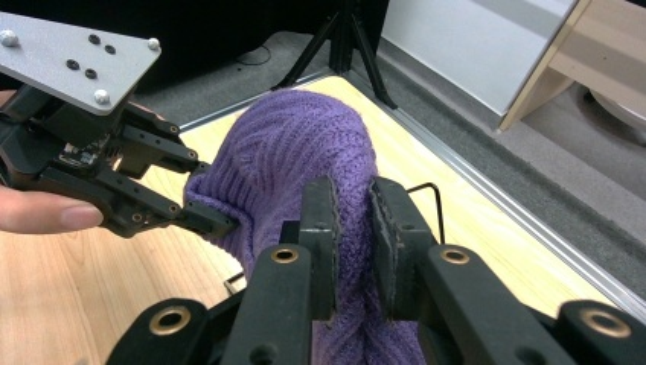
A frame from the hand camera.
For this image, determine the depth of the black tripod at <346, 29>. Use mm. The camera is 1417 mm from the black tripod at <346, 29>.
